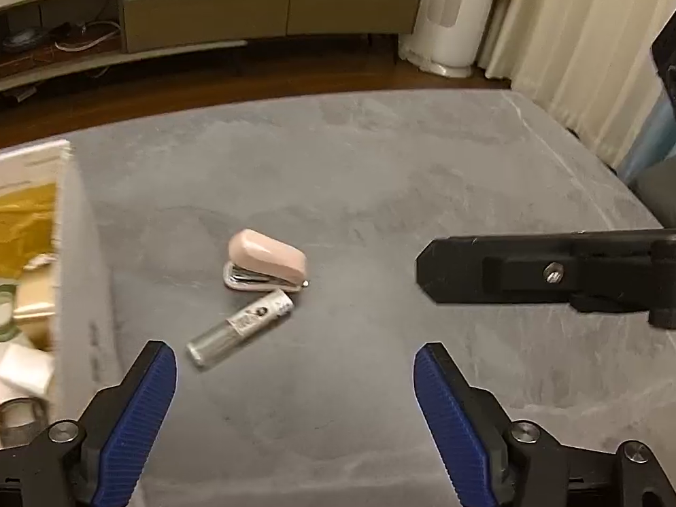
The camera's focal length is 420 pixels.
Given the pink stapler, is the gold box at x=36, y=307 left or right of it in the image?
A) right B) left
B)
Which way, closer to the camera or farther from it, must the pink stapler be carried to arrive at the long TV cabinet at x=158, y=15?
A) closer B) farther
B)
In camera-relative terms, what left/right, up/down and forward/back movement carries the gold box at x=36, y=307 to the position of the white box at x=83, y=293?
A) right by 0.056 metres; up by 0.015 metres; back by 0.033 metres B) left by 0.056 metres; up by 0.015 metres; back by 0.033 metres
A)
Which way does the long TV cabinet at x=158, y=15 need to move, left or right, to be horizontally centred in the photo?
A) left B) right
B)
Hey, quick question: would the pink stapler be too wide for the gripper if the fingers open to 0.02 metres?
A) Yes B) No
A)
